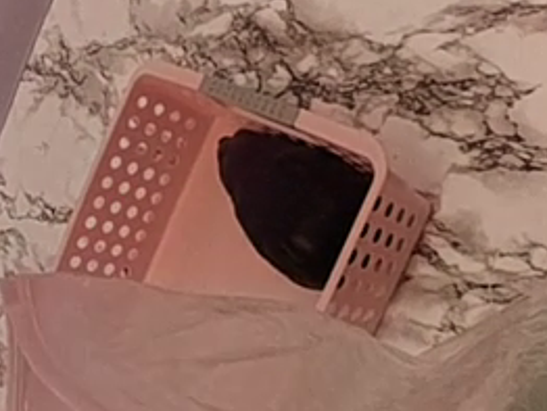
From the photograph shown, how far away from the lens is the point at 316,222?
38.5 cm

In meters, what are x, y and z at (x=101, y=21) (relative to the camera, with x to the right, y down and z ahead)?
(-0.160, -0.174, 0.651)

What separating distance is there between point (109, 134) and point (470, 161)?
23.4 cm

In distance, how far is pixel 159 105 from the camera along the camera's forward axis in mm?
492

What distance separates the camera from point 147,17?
24.09 inches

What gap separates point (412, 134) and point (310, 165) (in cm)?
7.8

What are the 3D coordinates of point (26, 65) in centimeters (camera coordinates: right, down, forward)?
(-27.9, -16.3, 78.0)

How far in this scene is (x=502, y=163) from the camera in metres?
0.40

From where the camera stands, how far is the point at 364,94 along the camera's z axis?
466 millimetres

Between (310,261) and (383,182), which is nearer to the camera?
(383,182)

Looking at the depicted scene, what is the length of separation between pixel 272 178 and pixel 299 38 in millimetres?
143

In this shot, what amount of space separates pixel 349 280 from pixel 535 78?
0.17 meters

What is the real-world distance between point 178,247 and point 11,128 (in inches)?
11.29

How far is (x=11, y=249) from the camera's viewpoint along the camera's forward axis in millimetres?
658

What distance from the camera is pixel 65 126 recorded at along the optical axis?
0.65 meters

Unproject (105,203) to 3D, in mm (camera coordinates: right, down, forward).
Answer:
(-116, -3, 490)

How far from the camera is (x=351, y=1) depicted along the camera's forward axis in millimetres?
490

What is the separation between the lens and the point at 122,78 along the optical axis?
613 millimetres
